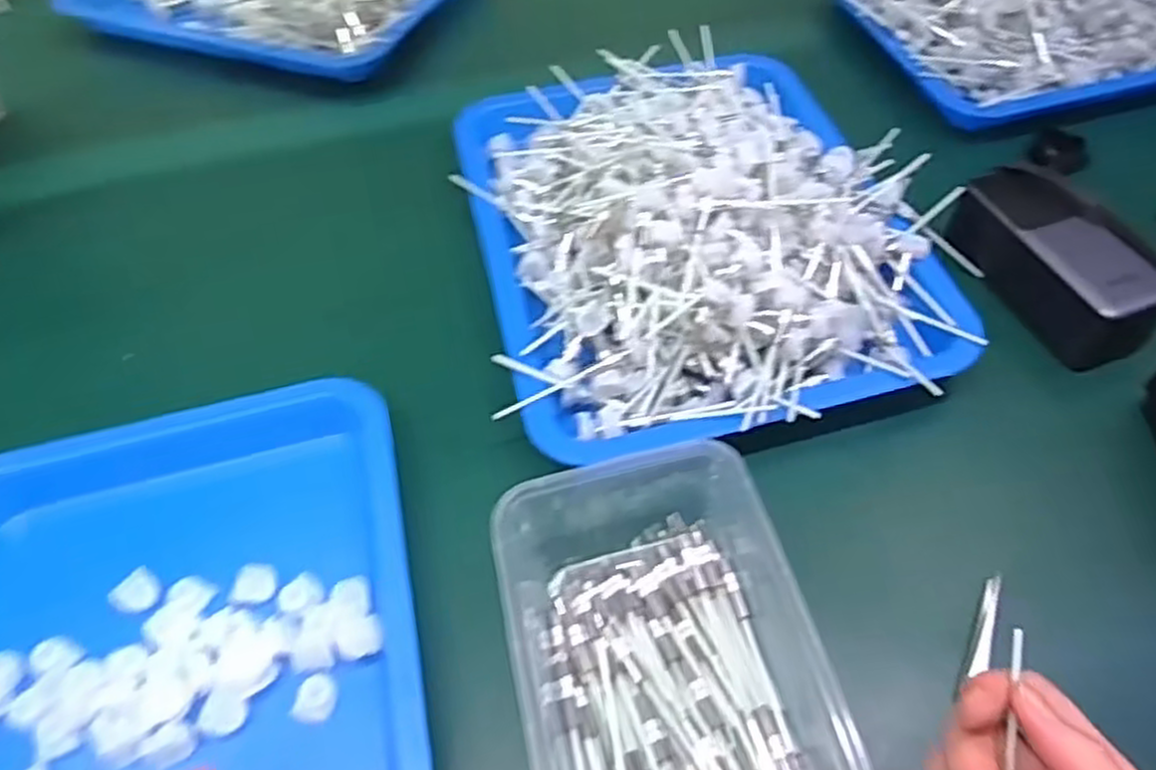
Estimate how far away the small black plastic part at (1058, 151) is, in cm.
56.9
